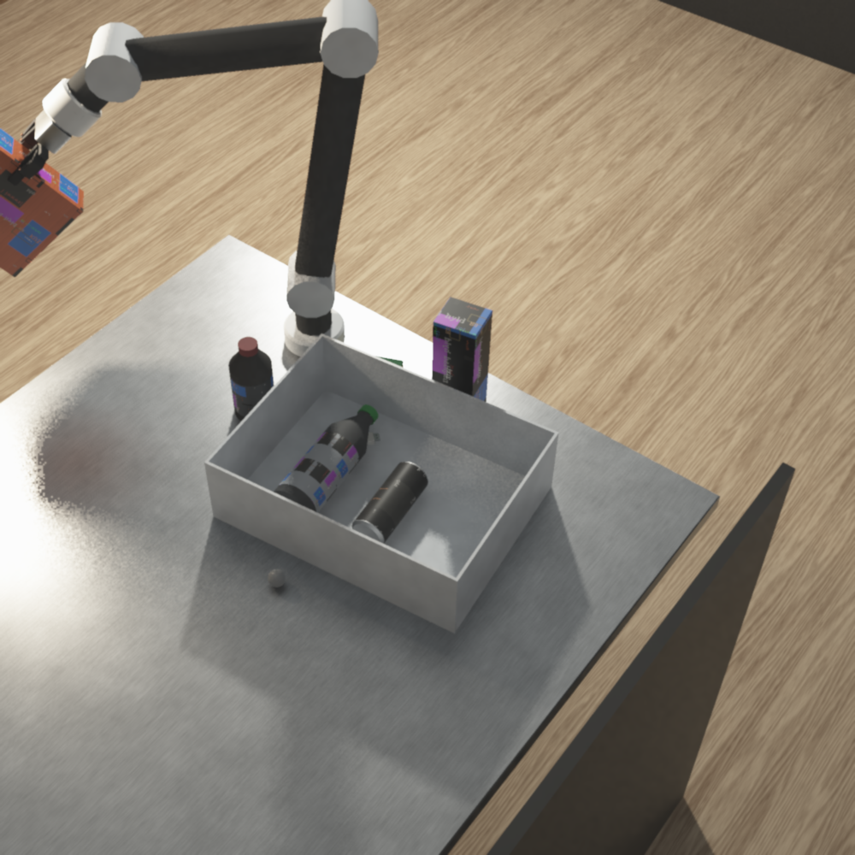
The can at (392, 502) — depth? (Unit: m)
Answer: 1.86
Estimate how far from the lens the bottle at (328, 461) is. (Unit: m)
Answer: 1.89
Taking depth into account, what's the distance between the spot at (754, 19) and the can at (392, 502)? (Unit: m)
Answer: 3.14
